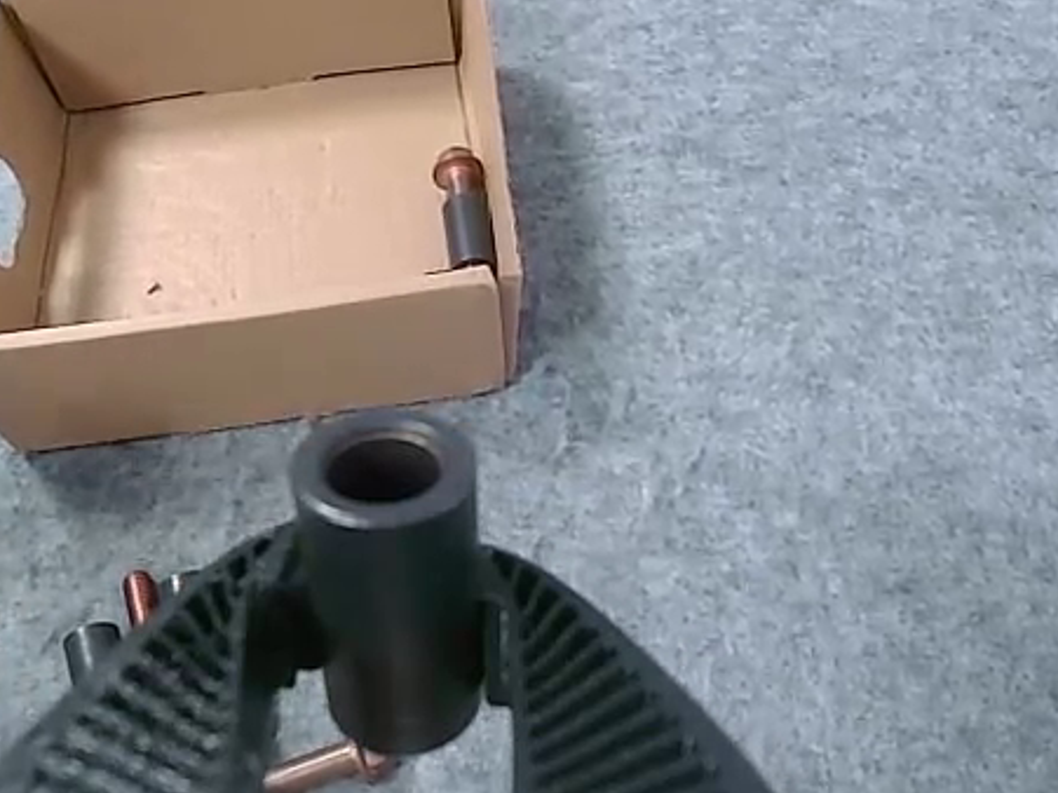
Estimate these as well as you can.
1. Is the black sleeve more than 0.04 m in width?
No
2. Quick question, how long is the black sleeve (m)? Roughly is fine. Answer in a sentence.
That's around 0.04 m.
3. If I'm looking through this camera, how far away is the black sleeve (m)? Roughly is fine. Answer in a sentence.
It's 0.11 m away.
